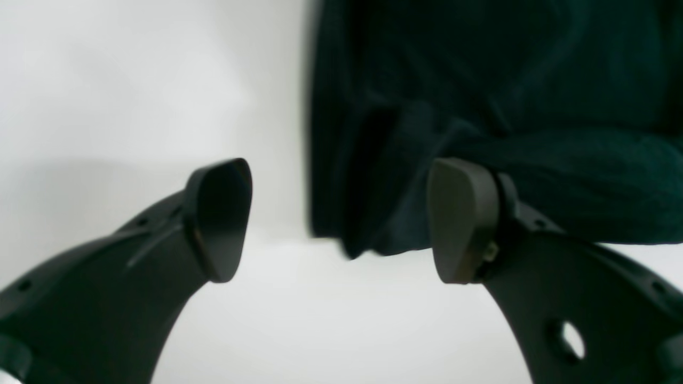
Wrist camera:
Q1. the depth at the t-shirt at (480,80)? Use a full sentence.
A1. The t-shirt at (480,80) sits 17.3 centimeters from the camera.

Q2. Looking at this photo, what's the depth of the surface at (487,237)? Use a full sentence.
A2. From the lens, the surface at (487,237) is about 7.5 centimeters away.

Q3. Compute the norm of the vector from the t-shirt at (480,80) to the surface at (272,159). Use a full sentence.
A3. The distance of the t-shirt at (480,80) from the surface at (272,159) is about 13.3 centimeters.

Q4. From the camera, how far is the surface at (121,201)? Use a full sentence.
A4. The camera sees the surface at (121,201) at a depth of 17.1 centimeters.

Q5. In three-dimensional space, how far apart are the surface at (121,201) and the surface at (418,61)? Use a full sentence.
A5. The surface at (418,61) lies at a distance from the surface at (121,201) of about 19.1 centimeters.

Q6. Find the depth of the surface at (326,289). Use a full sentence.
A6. Along the camera's viewing axis, the surface at (326,289) is 18.4 centimeters out.

